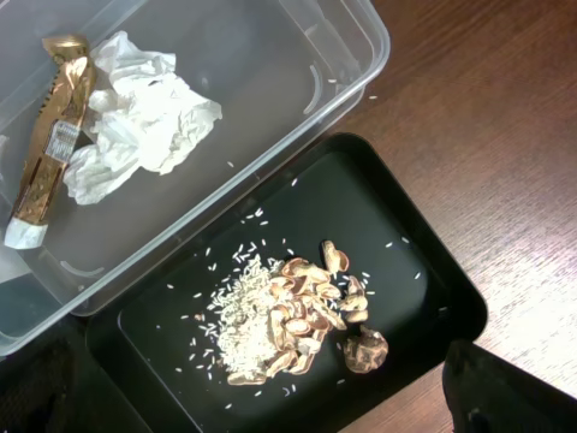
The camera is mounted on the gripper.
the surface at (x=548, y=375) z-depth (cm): 33.7
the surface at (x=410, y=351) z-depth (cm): 33.5
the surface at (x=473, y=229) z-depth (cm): 32.7
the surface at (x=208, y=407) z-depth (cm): 34.0
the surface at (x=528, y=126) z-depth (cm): 32.2
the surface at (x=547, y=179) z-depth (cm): 32.5
